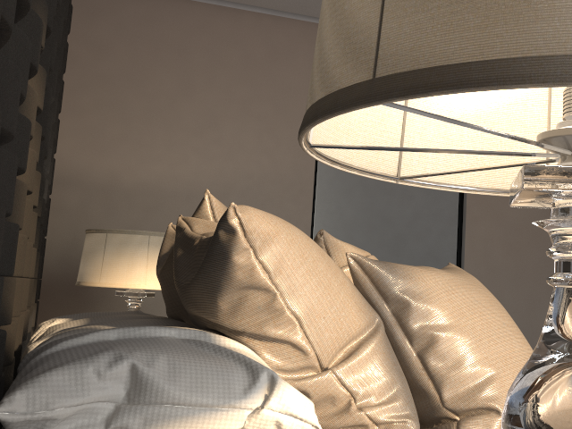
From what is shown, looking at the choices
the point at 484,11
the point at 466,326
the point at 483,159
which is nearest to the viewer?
the point at 484,11

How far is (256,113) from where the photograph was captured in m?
4.56

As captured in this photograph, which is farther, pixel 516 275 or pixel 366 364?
pixel 516 275

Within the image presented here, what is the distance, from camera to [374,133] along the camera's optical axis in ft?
2.54

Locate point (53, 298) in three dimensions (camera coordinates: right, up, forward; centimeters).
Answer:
(-117, -42, 424)

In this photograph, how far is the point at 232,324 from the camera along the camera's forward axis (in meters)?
1.45

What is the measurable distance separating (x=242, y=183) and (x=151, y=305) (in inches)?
32.3

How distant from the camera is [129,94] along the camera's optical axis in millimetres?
4404

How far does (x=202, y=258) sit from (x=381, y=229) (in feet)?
10.6

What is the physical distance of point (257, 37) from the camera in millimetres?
4603

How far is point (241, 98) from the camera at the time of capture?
179 inches

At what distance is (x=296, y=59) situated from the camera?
4648 mm

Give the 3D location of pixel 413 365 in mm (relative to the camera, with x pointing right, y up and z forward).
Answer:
(251, -299, 1546)

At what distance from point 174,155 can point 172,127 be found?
0.16m

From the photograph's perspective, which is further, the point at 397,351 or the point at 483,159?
the point at 397,351

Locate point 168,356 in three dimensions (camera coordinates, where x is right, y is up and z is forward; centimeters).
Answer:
(-18, -21, 124)

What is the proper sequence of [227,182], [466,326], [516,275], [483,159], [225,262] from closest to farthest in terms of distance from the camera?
[483,159] < [225,262] < [466,326] < [227,182] < [516,275]

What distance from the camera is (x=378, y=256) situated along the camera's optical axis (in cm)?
473

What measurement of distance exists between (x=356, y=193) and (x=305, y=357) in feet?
10.9

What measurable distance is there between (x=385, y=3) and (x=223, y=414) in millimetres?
846

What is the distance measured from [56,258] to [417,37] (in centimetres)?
400

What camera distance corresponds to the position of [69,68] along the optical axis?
14.2ft

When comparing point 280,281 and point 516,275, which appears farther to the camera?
point 516,275
